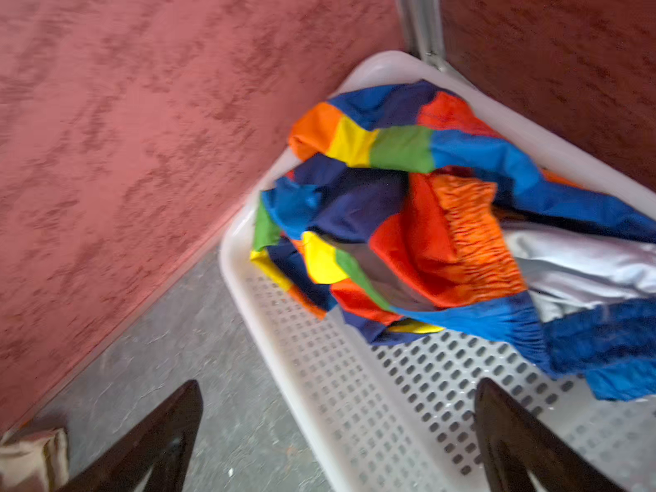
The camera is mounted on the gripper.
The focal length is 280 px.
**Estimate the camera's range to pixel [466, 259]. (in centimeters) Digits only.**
17.7

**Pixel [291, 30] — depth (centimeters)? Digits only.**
29.6

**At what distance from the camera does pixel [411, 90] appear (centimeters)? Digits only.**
21.9

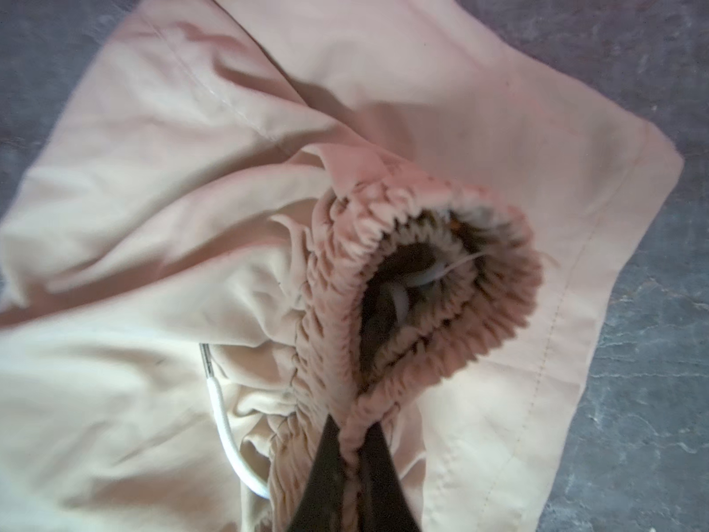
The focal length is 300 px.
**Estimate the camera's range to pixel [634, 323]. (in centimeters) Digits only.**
18.2

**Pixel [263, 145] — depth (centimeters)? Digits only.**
12.5

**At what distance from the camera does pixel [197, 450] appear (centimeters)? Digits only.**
13.8

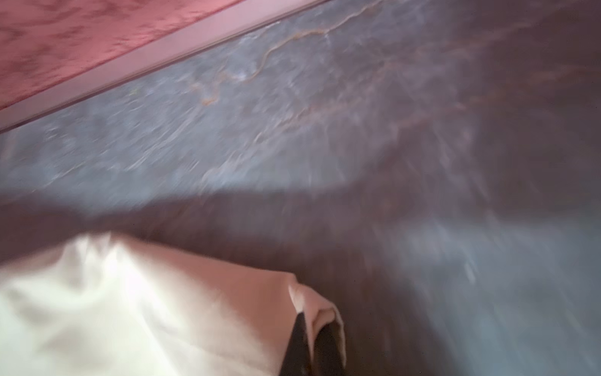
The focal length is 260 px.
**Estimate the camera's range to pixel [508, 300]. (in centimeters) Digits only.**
11.4

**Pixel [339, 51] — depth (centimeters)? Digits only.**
14.2

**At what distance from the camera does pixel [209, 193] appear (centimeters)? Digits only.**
17.3

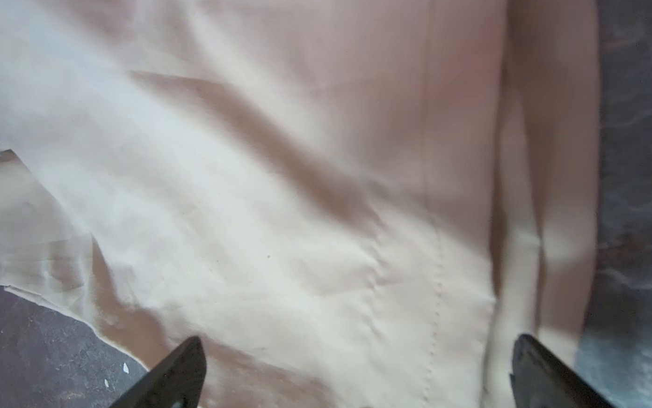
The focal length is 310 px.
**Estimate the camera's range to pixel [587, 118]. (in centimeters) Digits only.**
8.7

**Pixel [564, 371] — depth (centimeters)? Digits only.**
7.5

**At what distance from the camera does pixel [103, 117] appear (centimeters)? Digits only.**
18.8

